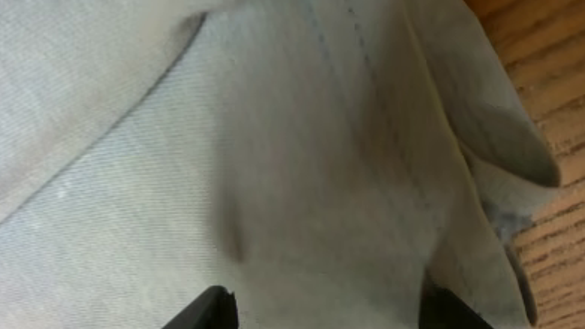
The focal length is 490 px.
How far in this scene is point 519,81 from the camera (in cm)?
8.7

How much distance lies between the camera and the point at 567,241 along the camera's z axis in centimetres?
10.2

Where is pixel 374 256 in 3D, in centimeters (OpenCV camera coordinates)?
(1.9, 2.0, 10.9)

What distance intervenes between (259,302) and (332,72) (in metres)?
0.06

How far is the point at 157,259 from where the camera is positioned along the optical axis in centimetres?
12.1

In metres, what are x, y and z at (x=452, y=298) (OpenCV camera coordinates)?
(0.028, 0.024, 0.085)

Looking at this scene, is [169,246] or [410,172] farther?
[169,246]

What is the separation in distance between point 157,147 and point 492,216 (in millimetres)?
73

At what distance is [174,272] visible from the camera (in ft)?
0.40

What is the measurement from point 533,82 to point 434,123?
20 mm

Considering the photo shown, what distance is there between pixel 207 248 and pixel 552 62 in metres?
0.08

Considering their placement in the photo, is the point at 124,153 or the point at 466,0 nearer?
the point at 466,0

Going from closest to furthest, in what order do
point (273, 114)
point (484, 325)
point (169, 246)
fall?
point (484, 325)
point (273, 114)
point (169, 246)

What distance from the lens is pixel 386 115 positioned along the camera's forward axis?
3.68 inches

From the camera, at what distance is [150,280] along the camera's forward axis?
125 mm

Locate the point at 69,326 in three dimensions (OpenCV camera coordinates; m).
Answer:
(-0.060, 0.044, 0.139)

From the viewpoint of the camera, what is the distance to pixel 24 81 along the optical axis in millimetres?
101

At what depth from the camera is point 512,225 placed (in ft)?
0.33

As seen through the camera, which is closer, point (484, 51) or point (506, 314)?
point (484, 51)

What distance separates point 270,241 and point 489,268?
0.05m

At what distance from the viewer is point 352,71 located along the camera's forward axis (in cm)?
9.0

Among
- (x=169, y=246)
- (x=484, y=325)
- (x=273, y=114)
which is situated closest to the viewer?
(x=484, y=325)

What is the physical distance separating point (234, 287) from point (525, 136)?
0.07 metres
